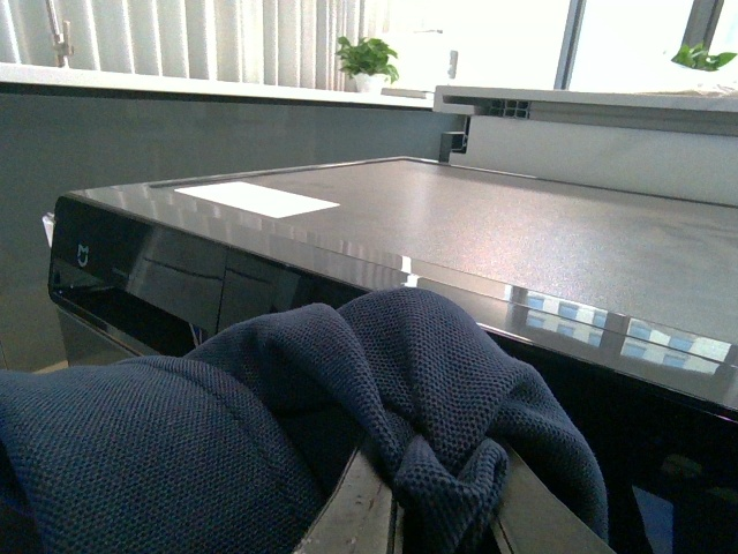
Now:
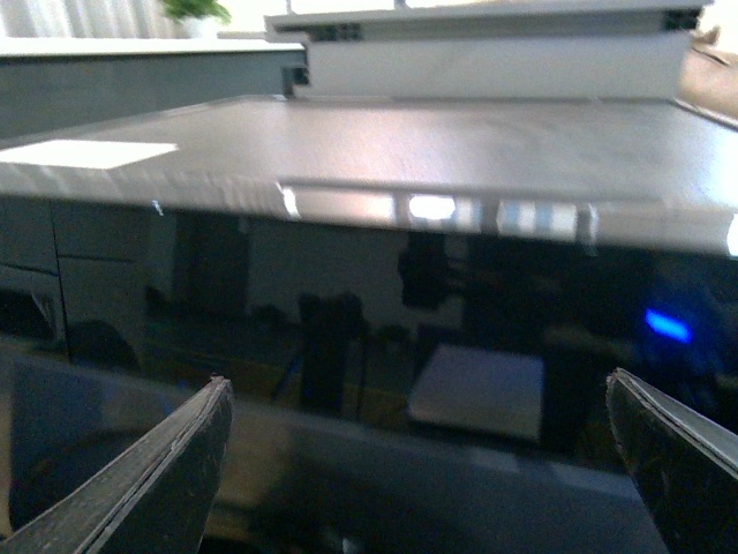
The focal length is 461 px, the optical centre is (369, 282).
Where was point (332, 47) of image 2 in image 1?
[496, 121]
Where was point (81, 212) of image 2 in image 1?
[237, 259]
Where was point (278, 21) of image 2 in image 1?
[449, 92]
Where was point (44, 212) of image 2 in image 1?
[207, 252]
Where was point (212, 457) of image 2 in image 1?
on the gripper
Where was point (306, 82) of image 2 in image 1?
[463, 152]
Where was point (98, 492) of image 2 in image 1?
on the gripper
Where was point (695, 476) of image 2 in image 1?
on the gripper
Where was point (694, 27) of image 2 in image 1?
out of view
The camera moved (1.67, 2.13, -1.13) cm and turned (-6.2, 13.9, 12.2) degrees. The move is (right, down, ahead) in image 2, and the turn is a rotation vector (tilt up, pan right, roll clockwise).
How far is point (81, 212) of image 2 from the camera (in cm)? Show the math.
Same point in image 1: (237, 259)
Lens distortion: small
With the camera's turn undone = (237, 259) rotated by (6.2, -13.9, -12.2) degrees = (95, 248)
Parallax in y = 248 − 212 = 36 px
Pixels from centre = 248 − 282 = -34 px
Depth = (focal length × move down − pixels from centre × move ahead) ÷ parallax = (461 × 2.13 − (-34) × (-1.13)) ÷ 36 = (981.93 − 38.42) ÷ 36 = 943.51 ÷ 36 = 26.2 cm
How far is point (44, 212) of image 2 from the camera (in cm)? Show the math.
Same point in image 1: (207, 252)
Lens distortion: small
With the camera's turn undone = (207, 252) rotated by (6.2, -13.9, -12.2) degrees = (56, 247)
Parallax in y = 247 − 212 = 35 px
Pixels from centre = 247 − 282 = -35 px
Depth = (focal length × move down − pixels from centre × move ahead) ÷ parallax = (461 × 2.13 − (-35) × (-1.13)) ÷ 35 = (981.93 − 39.55) ÷ 35 = 942.38 ÷ 35 = 26.9 cm
